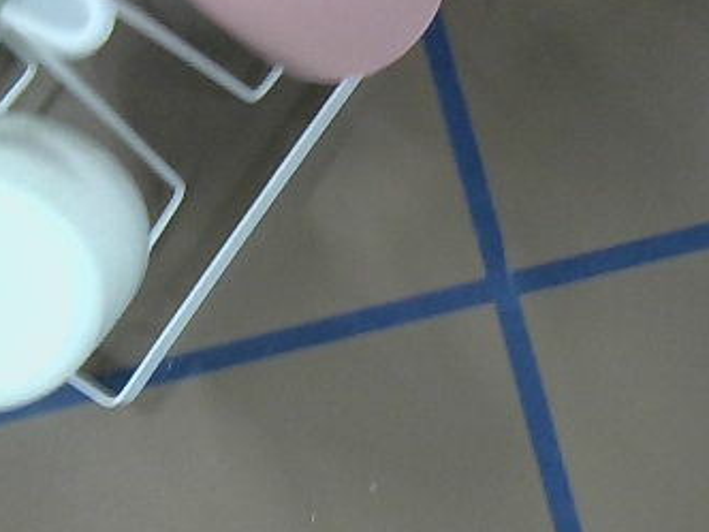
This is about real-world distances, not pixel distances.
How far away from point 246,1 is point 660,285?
0.187m

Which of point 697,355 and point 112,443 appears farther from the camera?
point 112,443

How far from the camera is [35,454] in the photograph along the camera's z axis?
0.392 meters

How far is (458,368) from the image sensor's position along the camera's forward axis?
373 mm

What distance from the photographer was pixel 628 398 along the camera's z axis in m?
0.363

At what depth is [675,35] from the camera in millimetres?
375

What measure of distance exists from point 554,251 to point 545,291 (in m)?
0.016

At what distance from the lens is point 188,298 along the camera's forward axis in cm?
38.2

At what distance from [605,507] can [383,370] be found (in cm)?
9.8

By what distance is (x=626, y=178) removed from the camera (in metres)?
0.371

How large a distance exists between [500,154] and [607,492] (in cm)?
13.4

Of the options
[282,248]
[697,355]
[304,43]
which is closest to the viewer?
[304,43]

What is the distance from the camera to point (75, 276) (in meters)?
0.236

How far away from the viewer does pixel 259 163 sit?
0.390 metres

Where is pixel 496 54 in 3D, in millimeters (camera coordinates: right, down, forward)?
(54, -81, 383)

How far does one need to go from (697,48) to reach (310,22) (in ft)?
0.537

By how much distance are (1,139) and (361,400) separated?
167 millimetres

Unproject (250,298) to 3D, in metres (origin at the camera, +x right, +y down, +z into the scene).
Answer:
(-0.039, 0.013, 0.386)

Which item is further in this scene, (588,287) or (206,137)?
(206,137)

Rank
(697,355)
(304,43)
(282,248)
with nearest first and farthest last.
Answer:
(304,43)
(697,355)
(282,248)

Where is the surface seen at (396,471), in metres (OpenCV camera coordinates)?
(0.016, 0.078, 0.372)

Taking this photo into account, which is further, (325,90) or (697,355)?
(325,90)

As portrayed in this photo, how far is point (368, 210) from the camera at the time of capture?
38.4 cm
